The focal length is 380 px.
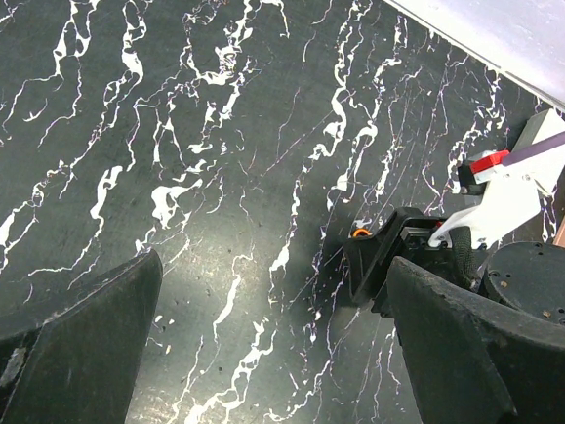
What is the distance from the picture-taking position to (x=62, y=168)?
0.333 m

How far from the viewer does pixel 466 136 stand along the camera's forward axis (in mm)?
494

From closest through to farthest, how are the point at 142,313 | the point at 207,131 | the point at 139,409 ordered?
the point at 142,313
the point at 139,409
the point at 207,131

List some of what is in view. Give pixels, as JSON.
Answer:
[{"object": "keyring", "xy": [362, 233]}]

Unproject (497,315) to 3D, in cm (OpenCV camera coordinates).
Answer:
(4.9, 2.3, 8.6)

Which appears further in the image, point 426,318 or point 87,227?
point 87,227

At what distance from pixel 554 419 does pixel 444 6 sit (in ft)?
1.820

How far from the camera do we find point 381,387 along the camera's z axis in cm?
39.8

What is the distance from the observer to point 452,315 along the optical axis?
94 mm

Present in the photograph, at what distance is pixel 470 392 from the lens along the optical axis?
0.278 ft

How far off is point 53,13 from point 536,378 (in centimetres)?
44.0

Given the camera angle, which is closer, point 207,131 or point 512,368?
point 512,368

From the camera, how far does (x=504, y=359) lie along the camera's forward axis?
0.072m

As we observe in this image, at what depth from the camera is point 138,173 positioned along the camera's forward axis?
35.3cm

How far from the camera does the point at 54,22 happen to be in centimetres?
34.9

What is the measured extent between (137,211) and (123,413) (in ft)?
0.838

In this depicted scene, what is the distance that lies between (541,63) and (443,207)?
0.887 ft

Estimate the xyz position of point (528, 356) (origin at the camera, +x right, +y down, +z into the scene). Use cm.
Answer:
(4.2, 2.5, 6.5)
